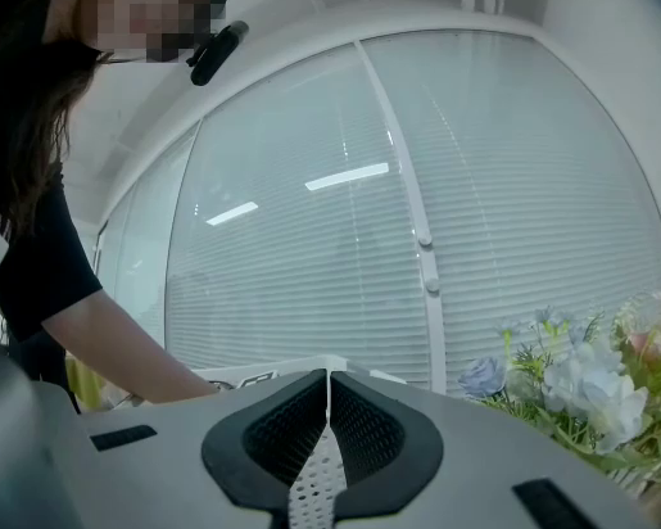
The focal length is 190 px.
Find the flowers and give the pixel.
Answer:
(605, 388)

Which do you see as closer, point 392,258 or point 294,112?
point 392,258

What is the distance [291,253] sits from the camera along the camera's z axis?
1.856 feet

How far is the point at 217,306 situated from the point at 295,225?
0.40 m

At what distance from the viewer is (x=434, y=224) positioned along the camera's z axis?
45.2 centimetres

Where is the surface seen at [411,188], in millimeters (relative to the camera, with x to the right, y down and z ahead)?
(212, -202, 475)

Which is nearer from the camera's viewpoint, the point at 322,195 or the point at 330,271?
the point at 330,271

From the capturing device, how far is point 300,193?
600 mm

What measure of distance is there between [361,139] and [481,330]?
64.4cm

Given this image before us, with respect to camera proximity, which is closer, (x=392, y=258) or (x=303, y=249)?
(x=392, y=258)

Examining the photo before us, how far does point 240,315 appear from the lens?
581mm

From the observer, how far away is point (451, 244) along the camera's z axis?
43.0cm

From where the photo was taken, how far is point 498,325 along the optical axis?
35.6 centimetres

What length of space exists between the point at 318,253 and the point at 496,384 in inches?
18.82

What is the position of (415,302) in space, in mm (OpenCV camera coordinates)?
(202, 89, 436)

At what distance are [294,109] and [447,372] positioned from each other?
106.6 centimetres

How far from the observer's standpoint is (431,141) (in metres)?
0.49

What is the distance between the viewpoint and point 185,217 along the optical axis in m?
0.80
